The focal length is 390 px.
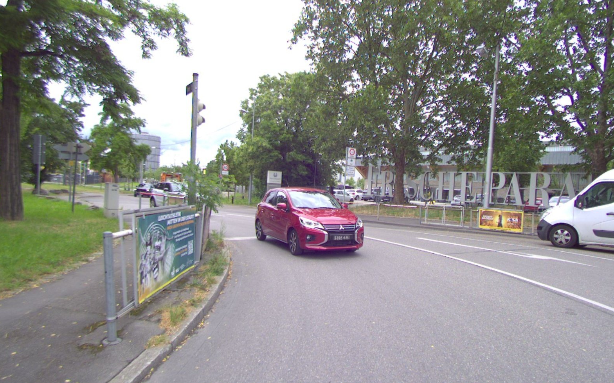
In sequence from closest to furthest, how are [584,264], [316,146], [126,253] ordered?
[126,253] < [584,264] < [316,146]

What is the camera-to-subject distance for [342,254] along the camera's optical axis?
8589mm

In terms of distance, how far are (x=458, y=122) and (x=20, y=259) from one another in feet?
91.7

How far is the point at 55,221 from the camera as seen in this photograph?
10145 millimetres

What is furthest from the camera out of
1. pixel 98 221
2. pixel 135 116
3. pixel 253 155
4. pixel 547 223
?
pixel 135 116

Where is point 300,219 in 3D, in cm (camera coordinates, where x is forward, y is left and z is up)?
(843, 14, -60)

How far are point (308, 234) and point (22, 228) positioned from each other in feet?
20.5

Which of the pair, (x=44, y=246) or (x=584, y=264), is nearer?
(x=44, y=246)

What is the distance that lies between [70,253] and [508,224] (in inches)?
648

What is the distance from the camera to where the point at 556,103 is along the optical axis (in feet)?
68.7

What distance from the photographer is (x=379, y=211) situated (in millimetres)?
25246

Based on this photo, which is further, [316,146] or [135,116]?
[135,116]

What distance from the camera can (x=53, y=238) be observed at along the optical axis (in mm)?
7343

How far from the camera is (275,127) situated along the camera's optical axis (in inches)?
1398

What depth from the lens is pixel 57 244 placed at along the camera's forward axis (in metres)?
6.78

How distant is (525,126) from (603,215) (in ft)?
27.7

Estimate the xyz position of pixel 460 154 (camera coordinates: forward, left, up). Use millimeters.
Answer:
(29783, -11763, 2710)

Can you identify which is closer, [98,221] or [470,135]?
[98,221]

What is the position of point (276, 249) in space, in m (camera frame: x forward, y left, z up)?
(9.11, 0.72, -1.32)

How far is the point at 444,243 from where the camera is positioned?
1071 centimetres

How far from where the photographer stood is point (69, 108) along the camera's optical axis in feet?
130

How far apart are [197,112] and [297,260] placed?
11.7 ft

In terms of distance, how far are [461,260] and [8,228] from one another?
963cm
